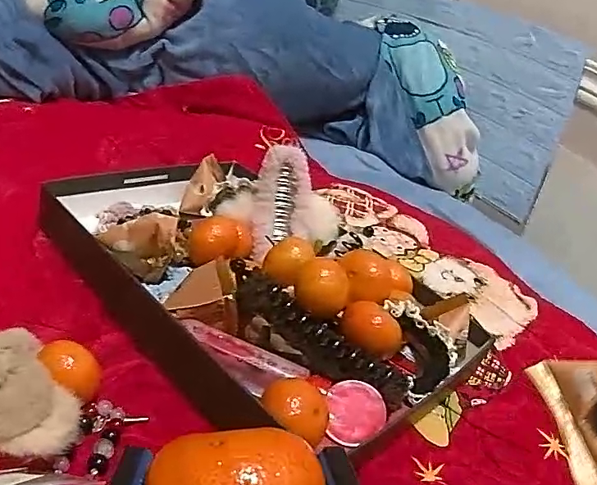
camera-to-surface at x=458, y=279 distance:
19.5 inches
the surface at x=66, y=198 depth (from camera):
15.2 inches
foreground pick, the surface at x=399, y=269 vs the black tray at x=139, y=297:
the black tray at x=139, y=297
